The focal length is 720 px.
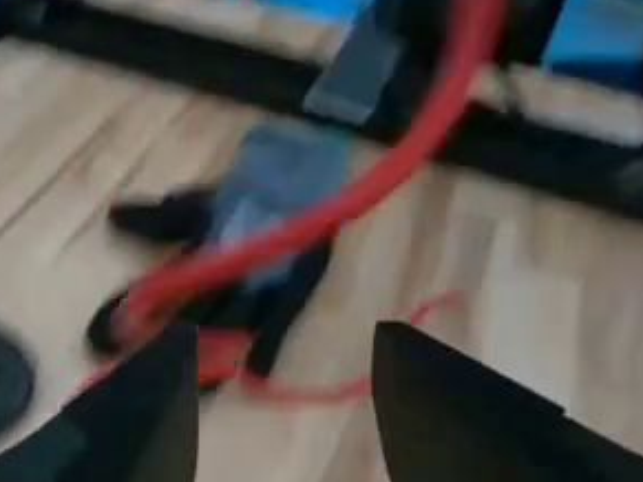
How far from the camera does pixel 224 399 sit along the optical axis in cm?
36.9

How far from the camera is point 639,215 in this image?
534 millimetres

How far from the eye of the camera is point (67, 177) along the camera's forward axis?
1.557 feet

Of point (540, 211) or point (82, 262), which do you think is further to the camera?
point (540, 211)

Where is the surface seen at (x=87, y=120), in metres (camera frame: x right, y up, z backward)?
(-0.179, 0.092, -0.526)

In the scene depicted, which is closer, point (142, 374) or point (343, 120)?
point (142, 374)

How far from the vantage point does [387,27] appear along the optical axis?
53.0 centimetres

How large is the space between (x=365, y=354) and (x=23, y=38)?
1.368ft

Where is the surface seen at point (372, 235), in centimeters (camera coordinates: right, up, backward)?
(3.1, 0.4, -48.2)

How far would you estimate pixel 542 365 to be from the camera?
42.5cm

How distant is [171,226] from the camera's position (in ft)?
1.409

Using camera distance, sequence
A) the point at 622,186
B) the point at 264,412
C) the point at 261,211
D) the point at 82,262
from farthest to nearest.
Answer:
the point at 622,186 → the point at 261,211 → the point at 82,262 → the point at 264,412

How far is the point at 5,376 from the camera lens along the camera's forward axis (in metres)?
0.338

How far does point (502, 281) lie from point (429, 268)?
0.149 ft

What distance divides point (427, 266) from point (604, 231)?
0.140 meters

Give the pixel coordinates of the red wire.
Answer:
(451, 93)

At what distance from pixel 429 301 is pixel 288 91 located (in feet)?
0.700

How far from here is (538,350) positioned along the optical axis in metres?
0.433
